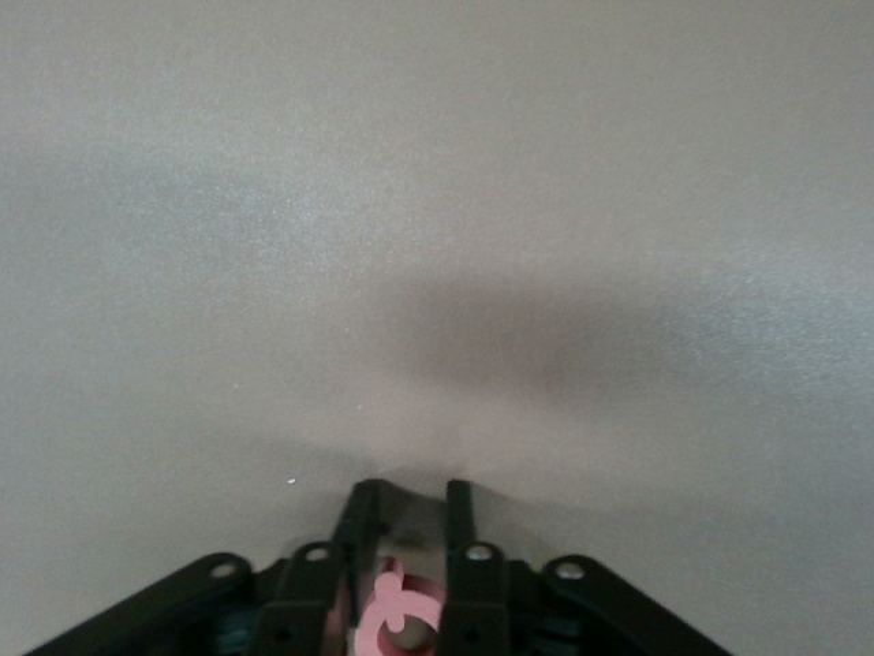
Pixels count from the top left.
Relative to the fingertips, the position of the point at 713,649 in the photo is lower.
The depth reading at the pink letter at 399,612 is 6 inches.
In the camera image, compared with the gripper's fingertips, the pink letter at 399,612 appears lower.
